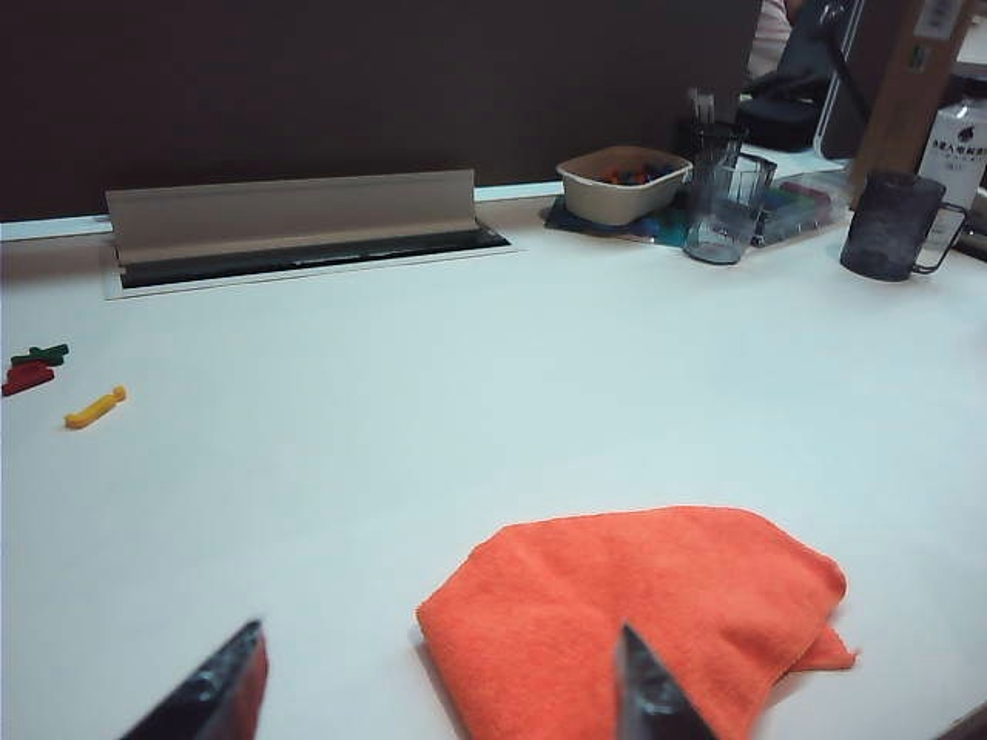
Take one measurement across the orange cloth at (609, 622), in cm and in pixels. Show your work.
Physical span ≈ 20.2 cm
Edges: (417, 622), (832, 622)
Span in pixels = 832 - 417 = 415 px
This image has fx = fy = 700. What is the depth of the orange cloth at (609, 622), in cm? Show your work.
Depth = focal length · physical span / span in pixels = 700 · 20.2 / 415 = 34.1 cm
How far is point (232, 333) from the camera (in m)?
0.54
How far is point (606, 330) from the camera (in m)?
0.59
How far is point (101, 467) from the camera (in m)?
0.40
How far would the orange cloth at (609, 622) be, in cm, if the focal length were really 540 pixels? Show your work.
Depth = focal length · physical span / span in pixels = 540 · 20.2 / 415 = 26.3 cm
